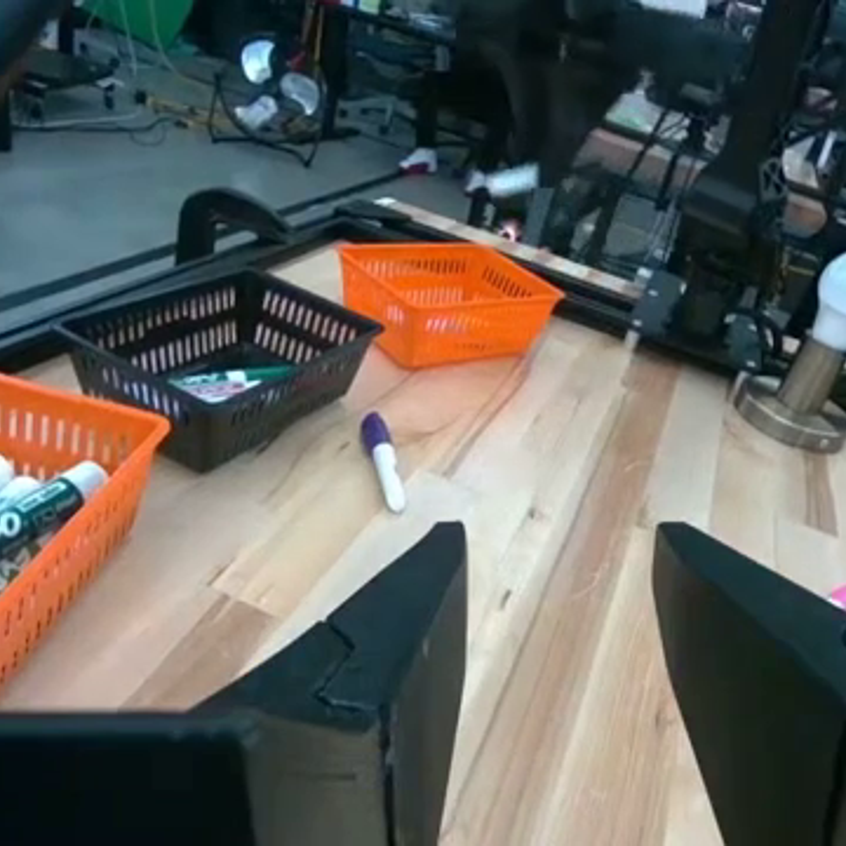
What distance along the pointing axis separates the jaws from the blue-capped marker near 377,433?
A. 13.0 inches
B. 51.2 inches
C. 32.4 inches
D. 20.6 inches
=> A
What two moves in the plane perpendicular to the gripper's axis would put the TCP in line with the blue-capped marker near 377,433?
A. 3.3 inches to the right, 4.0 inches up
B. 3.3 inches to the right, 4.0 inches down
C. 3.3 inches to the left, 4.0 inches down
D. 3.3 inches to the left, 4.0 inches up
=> C
